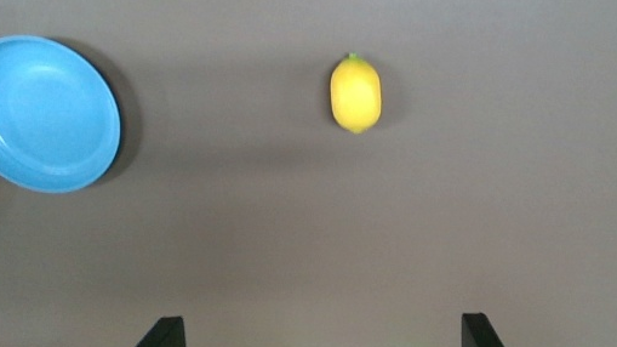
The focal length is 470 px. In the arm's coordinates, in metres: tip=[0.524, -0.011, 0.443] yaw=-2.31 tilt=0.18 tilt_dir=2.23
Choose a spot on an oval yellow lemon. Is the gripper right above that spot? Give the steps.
Oval yellow lemon: at (356, 100)
Where the gripper would land: (352, 104)
Error right in the image ≈ 0.004 m
Error up in the image ≈ 0.005 m
Image right, in the arm's axes = (cos(yaw), sin(yaw)) = (cos(-2.31), sin(-2.31)) = (-0.674, -0.739)
Image up, in the arm's axes = (-sin(yaw), cos(yaw)) = (0.739, -0.674)
Move = error right × image right + error up × image up = 0.004 × (-0.674, -0.739) + 0.005 × (0.739, -0.674) = (0.001, -0.006) m
Target = tip + move = (0.524, -0.011) + (0.001, -0.006) = (0.525, -0.017) m
Length of the move = √(0.001² + (-0.006)²) = 0.006 m
Lined up (within 0.02 m)? 0.006 < 0.02, so yes
